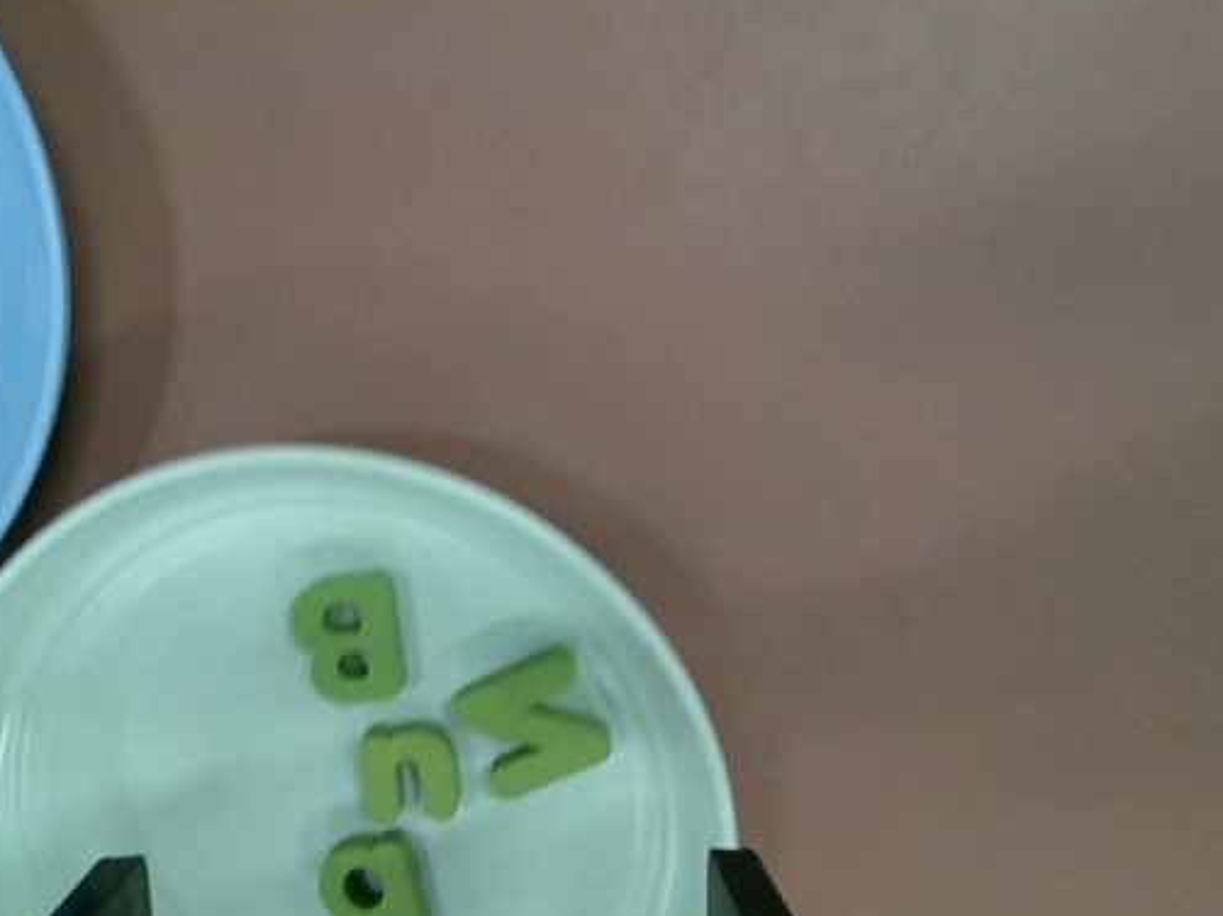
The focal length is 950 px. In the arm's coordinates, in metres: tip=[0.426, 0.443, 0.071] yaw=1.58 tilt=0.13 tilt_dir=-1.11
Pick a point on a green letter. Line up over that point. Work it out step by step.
Green letter: at (563, 744)
Spot straight below the gripper: (479, 723)
Gap right in the picture: about 0.020 m
Gap up in the picture: about -0.004 m
Picture right, in the arm's axes = (cos(yaw), sin(yaw)) = (cos(1.58), sin(1.58)) = (-0.009, 1.000)
Picture up, in the arm's axes = (-sin(yaw), cos(yaw)) = (-1.000, -0.009)
Move = gap right * picture right + gap up * picture up = 0.020 * (-0.009, 1.000) + (-0.004) * (-1.000, -0.009) = (0.004, 0.020) m
New position = tip + move = (0.426, 0.443) + (0.004, 0.020) = (0.430, 0.463) m
Length of the move = sqrt(0.004^2 + 0.020^2) = 0.02040 m
Lined up already (within 0.02 m)? 0.02040 >= 0.02, so no
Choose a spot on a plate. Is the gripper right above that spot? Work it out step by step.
Plate: at (166, 683)
Spot straight below the gripper: (479, 723)
Gap right in the picture: about -0.082 m
Gap up in the picture: about 0.006 m
Picture right, in the arm's axes = (cos(yaw), sin(yaw)) = (cos(1.58), sin(1.58)) = (-0.009, 1.000)
Picture up, in the arm's axes = (-sin(yaw), cos(yaw)) = (-1.000, -0.009)
Move = gap right * picture right + gap up * picture up = -0.082 * (-0.009, 1.000) + 0.006 * (-1.000, -0.009) = (-0.005, -0.082) m
New position = tip + move = (0.426, 0.443) + (-0.005, -0.082) = (0.421, 0.361) m
Length of the move = sqrt((-0.005)^2 + (-0.082)^2) = 0.082 m
Lined up (within 0.02 m)? 0.082 >= 0.02, so no
